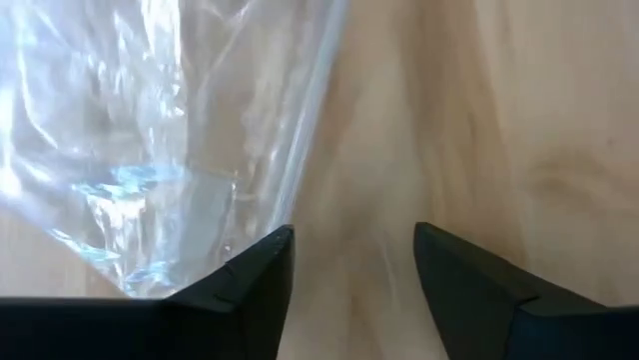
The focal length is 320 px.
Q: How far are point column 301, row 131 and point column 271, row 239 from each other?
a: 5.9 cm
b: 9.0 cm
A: a
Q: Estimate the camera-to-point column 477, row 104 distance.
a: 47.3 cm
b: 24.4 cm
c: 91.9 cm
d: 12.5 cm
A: d
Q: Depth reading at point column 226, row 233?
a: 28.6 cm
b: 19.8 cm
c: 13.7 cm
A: c
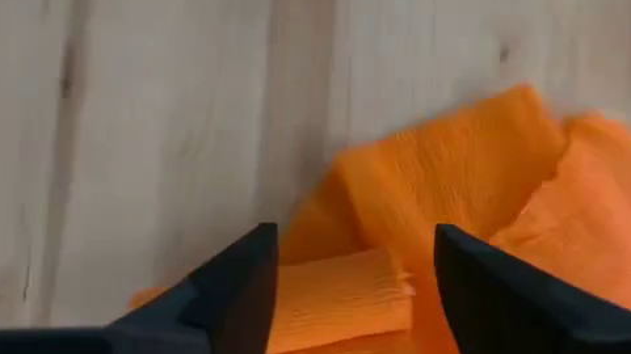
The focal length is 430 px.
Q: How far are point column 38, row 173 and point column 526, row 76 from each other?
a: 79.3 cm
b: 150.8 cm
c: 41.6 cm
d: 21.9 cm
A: d
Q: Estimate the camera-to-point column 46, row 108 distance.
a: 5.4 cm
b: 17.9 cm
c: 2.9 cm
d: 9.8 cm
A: b
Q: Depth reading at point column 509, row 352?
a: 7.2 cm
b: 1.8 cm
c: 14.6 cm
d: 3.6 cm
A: a
